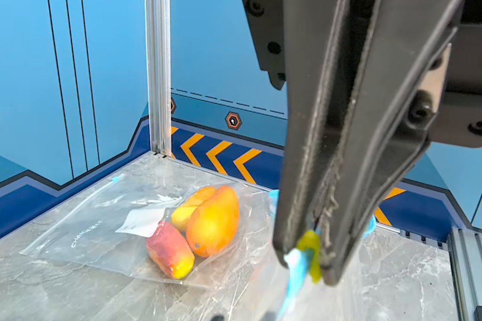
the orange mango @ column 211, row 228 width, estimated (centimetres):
7.6
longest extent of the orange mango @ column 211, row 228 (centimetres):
11.5
